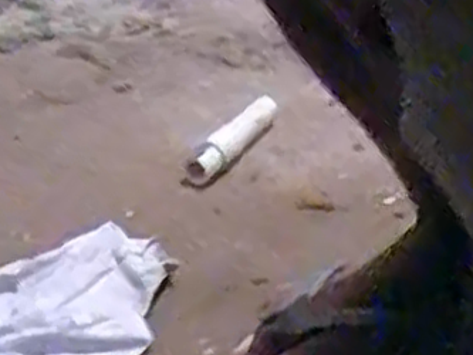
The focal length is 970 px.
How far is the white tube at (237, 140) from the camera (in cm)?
90.1
